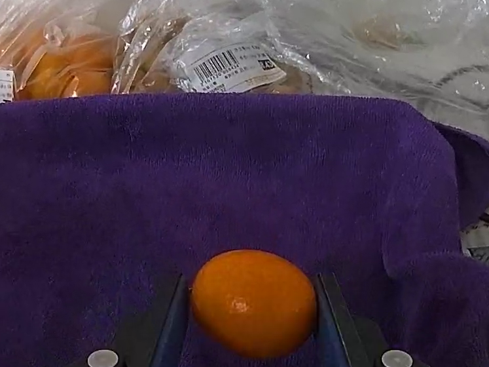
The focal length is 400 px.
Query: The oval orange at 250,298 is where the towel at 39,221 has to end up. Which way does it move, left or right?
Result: right
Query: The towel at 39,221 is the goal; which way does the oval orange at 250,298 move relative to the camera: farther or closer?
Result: farther
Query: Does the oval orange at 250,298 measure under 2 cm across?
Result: No.
